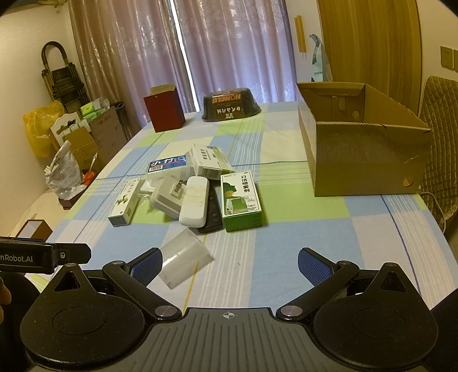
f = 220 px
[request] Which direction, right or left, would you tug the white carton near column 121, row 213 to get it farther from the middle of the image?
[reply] Left
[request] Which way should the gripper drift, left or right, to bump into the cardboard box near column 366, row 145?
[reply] Right
